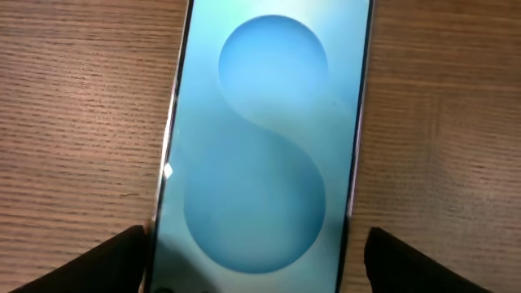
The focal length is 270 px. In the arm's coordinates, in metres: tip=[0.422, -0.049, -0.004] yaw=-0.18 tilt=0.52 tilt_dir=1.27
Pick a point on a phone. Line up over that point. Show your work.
Phone: at (257, 172)
Spot straight below the gripper: (258, 239)
Gap right in the image ≈ -0.001 m
Gap up in the image ≈ 0.025 m
Image right, in the arm's axes = (cos(yaw), sin(yaw)) = (cos(-0.18), sin(-0.18)) = (0.984, -0.179)
Image up, in the arm's axes = (-sin(yaw), cos(yaw)) = (0.179, 0.984)
Move = gap right × image right + gap up × image up = -0.001 × (0.984, -0.179) + 0.025 × (0.179, 0.984) = (0.003, 0.025) m
Target = tip + move = (0.422, -0.049) + (0.003, 0.025) = (0.425, -0.024) m
Distance to move = √(0.003² + 0.025²) = 0.025 m
Lined up to begin with (within 0.02 m)? 0.025 ≥ 0.02, so no
